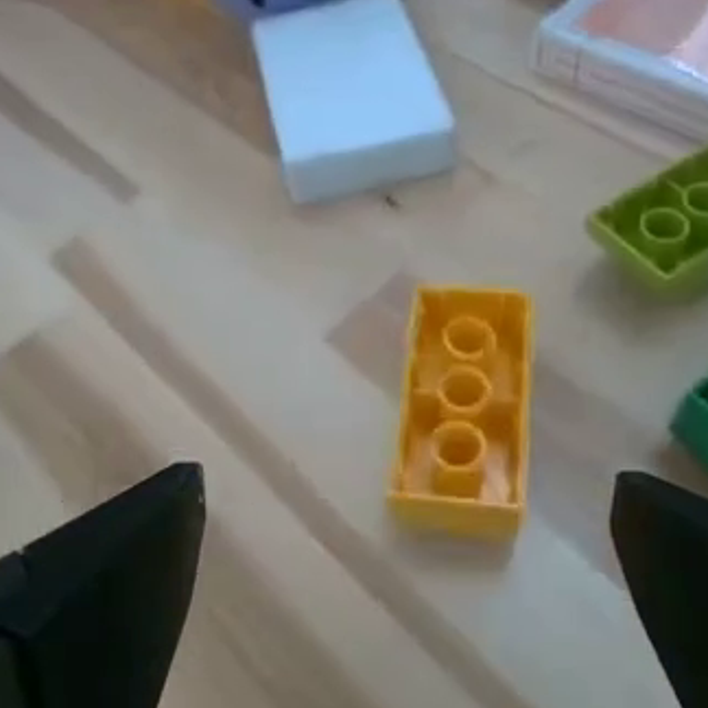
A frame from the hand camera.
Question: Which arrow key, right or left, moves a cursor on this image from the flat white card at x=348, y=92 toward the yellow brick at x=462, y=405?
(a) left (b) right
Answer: (b)

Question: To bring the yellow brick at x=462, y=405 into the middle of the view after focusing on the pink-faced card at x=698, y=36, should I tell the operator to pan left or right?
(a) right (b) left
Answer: (b)

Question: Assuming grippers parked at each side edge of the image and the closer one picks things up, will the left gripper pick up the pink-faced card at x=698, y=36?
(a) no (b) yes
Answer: (a)

